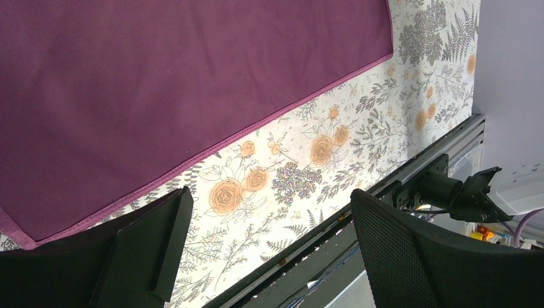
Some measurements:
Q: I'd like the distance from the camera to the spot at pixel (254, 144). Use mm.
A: 309
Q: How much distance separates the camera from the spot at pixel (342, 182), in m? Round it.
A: 0.42
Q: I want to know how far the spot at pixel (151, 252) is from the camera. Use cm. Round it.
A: 10
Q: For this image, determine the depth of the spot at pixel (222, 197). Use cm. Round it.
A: 30
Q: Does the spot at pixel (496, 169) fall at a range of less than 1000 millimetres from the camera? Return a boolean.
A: true
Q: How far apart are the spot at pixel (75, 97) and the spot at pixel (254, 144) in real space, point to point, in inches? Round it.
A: 7
